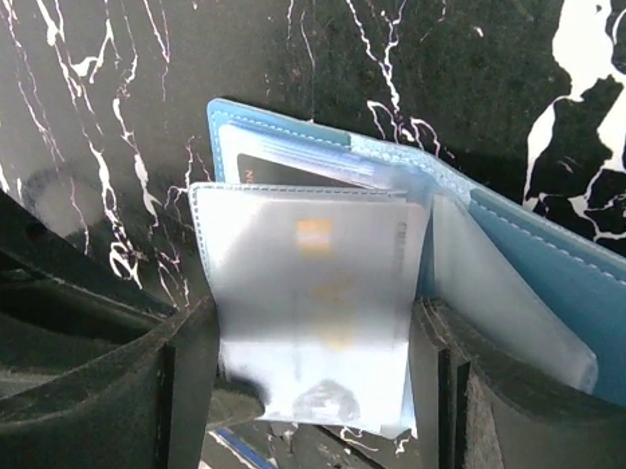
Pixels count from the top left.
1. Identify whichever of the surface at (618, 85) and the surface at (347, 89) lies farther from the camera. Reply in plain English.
From the camera's viewpoint, the farther of the surface at (618, 85) and the surface at (347, 89) is the surface at (347, 89).
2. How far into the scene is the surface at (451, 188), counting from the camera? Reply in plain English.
Relative to the camera, the surface at (451, 188) sits at a depth of 12.5 centimeters.
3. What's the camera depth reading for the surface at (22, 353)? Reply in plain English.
The distance between the lens and the surface at (22, 353) is 13.3 centimeters.
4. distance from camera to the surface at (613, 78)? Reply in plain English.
The picture puts the surface at (613, 78) at a depth of 9.6 centimeters.
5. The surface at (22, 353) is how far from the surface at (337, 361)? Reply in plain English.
From the surface at (337, 361) to the surface at (22, 353) it is 8.2 centimeters.
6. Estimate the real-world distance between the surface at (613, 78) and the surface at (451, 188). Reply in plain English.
The vector from the surface at (613, 78) to the surface at (451, 188) has a length of 4.1 centimeters.
